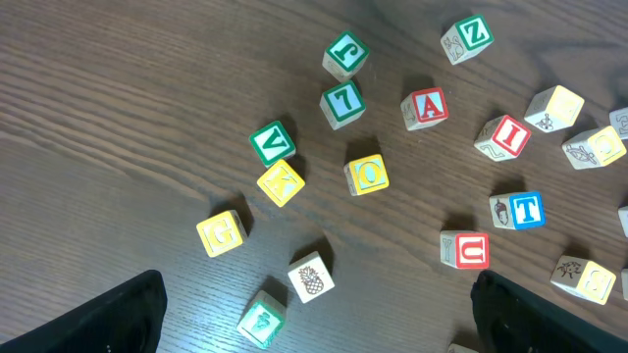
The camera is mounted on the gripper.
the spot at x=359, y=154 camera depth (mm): 307
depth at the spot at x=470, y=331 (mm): 300
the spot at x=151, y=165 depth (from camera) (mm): 292
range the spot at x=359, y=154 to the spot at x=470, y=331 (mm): 199
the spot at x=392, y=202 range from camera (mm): 305
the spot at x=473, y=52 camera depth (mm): 301
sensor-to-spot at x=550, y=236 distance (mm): 314
